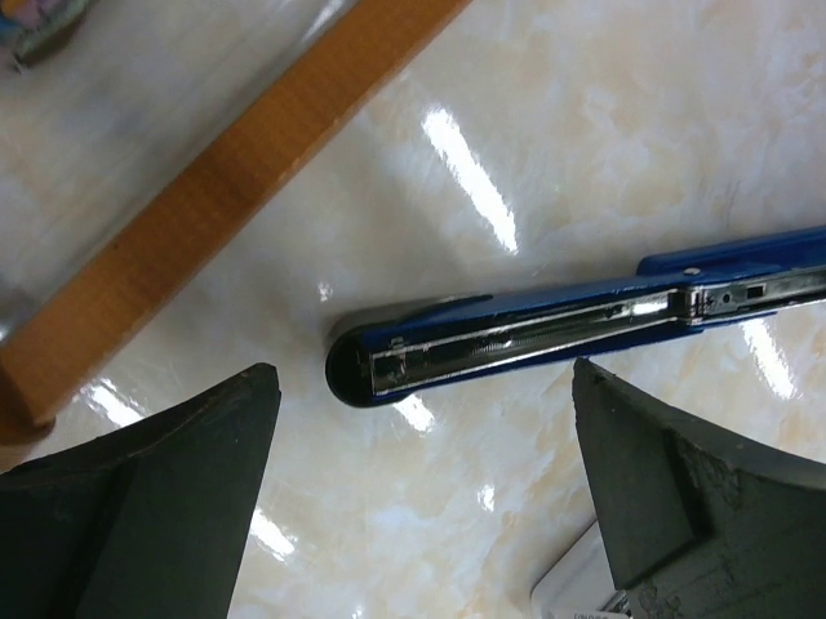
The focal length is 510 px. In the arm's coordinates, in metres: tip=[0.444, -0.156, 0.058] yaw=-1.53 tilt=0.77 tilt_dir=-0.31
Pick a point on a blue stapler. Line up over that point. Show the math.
Blue stapler: at (684, 293)
Where the gripper would land: (406, 361)
Offset right in the image ≈ 0.110 m
Offset up in the image ≈ 0.018 m
Image right, in the arm's axes = (cos(yaw), sin(yaw)) = (cos(-1.53), sin(-1.53)) = (0.041, -0.999)
Image up, in the arm's axes = (-sin(yaw), cos(yaw)) = (0.999, 0.041)
Move = offset right × image right + offset up × image up = 0.110 × (0.041, -0.999) + 0.018 × (0.999, 0.041) = (0.022, -0.109) m
Target = tip + move = (0.444, -0.156) + (0.022, -0.109) = (0.466, -0.265) m
Length of the move = √(0.022² + (-0.109)²) = 0.111 m
Lined up to begin with (within 0.02 m)? 0.111 ≥ 0.02, so no
